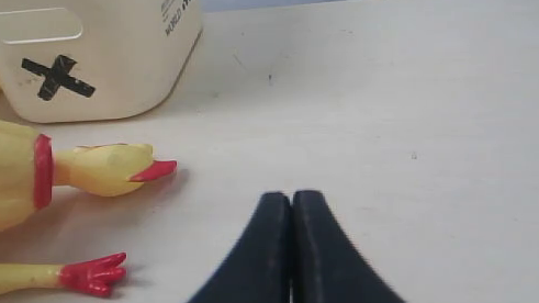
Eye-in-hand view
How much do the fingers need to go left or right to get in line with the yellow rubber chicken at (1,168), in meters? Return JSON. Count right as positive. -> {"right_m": -0.176}
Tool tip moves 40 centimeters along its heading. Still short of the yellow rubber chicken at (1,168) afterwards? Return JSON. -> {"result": false}
